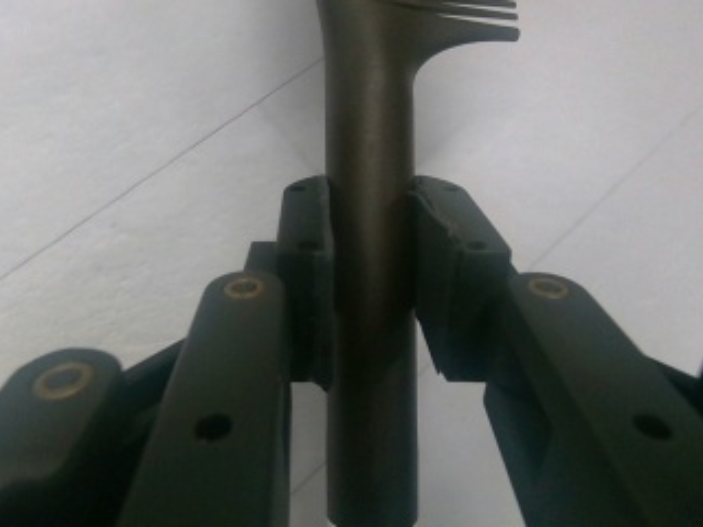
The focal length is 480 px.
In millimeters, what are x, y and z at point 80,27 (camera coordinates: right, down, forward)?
(-81, -71, 138)

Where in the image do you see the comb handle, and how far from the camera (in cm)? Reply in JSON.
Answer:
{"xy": [370, 220], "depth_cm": 10.2}

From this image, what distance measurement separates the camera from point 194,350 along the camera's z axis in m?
0.064

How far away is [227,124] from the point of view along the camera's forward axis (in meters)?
0.141

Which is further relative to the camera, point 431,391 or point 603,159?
point 603,159

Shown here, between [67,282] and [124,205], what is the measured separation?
0.026 m

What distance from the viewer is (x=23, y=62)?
5.25 inches

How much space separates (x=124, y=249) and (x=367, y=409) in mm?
80

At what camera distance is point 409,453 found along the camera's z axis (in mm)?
104

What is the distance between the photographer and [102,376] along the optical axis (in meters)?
0.061

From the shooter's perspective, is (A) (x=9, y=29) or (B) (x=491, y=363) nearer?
(B) (x=491, y=363)

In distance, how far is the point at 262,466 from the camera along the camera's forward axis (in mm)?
49

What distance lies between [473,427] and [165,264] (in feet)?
0.322

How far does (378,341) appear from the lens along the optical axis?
3.97 inches

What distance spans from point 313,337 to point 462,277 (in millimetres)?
28

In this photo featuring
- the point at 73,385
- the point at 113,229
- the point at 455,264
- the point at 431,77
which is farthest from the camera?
the point at 431,77

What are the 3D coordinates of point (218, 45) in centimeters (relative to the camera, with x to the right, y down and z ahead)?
(-4.1, -6.8, 14.5)

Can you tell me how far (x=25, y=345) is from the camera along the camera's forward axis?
12.0 centimetres
